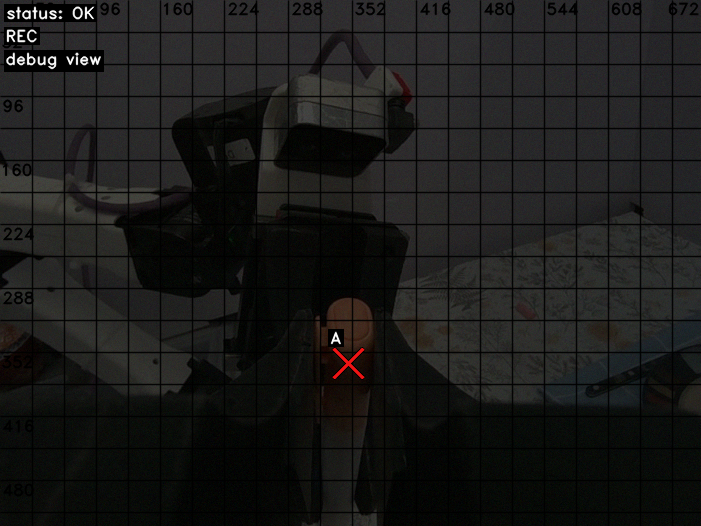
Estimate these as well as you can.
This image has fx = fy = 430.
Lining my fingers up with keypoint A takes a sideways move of 0.1 cm to the right.
